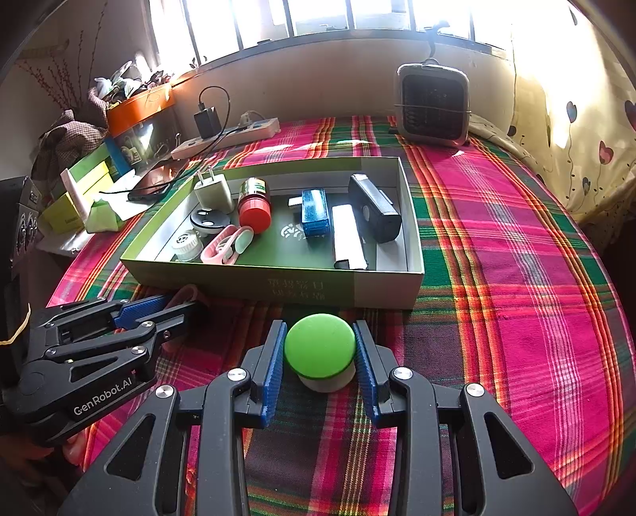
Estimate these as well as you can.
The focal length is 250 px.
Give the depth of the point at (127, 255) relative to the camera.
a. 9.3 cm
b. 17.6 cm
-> b
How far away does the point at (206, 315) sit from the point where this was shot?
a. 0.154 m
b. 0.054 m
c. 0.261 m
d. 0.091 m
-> a
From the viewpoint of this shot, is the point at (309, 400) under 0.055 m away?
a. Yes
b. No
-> b
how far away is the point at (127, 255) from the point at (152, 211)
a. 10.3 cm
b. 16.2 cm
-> b
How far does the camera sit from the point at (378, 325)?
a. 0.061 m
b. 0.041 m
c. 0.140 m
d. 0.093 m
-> c
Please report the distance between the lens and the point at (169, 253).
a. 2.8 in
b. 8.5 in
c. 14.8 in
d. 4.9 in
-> b
